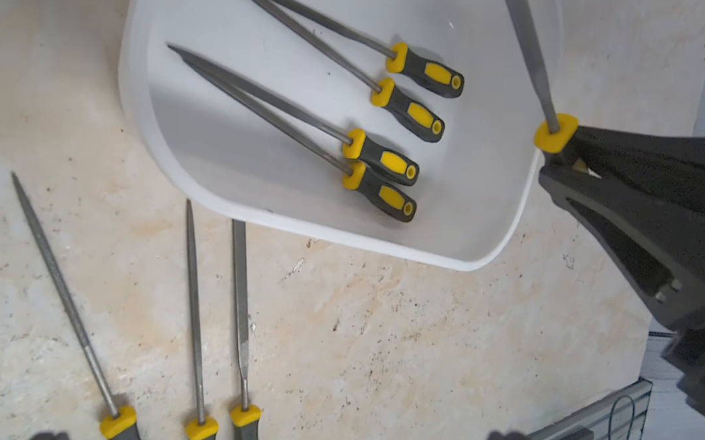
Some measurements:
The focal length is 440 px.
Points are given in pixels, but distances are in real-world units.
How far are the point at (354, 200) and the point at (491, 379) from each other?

about 267 millimeters

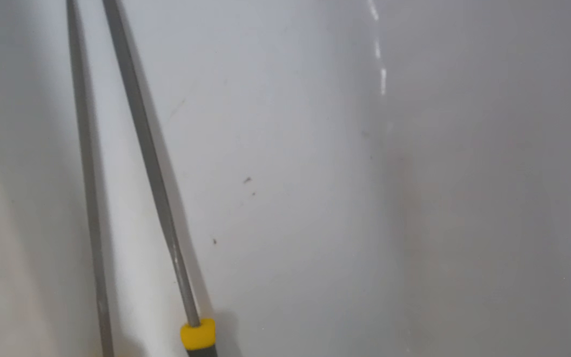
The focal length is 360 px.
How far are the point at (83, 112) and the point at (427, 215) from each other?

about 121 millimeters

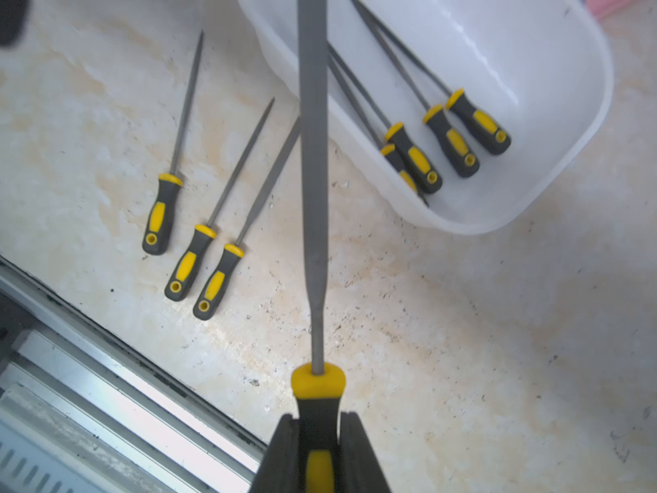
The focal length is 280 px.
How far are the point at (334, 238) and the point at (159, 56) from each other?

about 202 millimeters

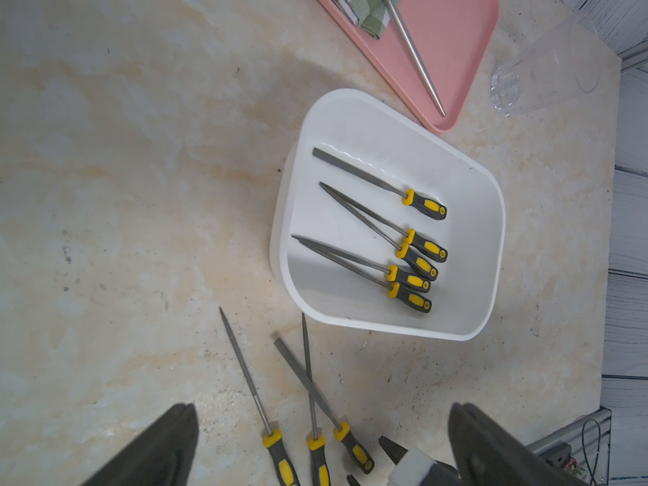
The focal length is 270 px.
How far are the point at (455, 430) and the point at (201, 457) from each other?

about 215 millimeters

